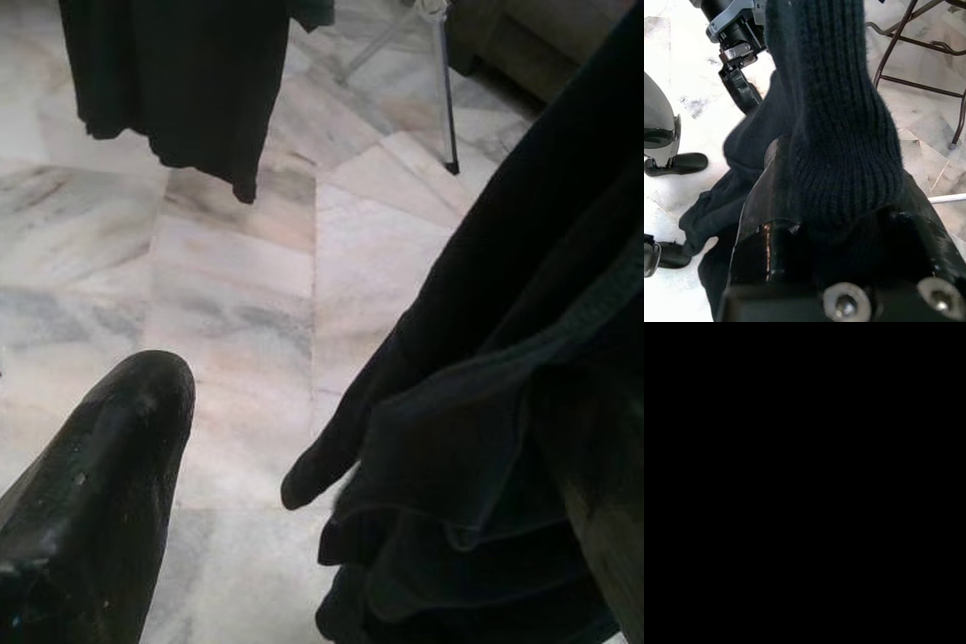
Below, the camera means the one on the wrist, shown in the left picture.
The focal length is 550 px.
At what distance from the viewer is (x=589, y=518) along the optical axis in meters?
0.081

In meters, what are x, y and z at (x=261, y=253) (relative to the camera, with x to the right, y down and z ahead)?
(-0.115, -0.130, 1.025)

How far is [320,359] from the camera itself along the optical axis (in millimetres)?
912

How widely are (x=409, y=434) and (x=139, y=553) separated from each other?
0.048 meters

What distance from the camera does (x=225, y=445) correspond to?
791mm

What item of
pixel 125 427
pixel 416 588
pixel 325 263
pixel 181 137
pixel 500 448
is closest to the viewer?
pixel 125 427

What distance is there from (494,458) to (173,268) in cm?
91.8

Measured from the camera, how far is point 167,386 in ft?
0.276

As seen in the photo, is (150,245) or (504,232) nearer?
(504,232)

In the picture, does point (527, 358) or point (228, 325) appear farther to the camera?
point (228, 325)

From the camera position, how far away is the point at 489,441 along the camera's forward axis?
9.5 centimetres

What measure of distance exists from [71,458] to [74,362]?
82.6 centimetres

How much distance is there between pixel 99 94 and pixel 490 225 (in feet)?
2.885

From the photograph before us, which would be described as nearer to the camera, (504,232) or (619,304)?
(619,304)

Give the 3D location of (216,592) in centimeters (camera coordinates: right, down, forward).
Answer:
(-13.3, 34.3, 68.3)

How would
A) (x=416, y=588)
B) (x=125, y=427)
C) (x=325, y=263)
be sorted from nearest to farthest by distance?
1. (x=125, y=427)
2. (x=416, y=588)
3. (x=325, y=263)

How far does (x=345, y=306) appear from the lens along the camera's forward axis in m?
0.992

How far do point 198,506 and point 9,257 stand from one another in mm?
535

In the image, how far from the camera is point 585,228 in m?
0.084

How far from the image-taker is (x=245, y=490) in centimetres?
76.2

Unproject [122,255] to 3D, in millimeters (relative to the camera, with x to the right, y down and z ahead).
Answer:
(-351, -117, 951)

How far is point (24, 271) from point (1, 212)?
15.1 cm

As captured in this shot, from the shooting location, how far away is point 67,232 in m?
0.957
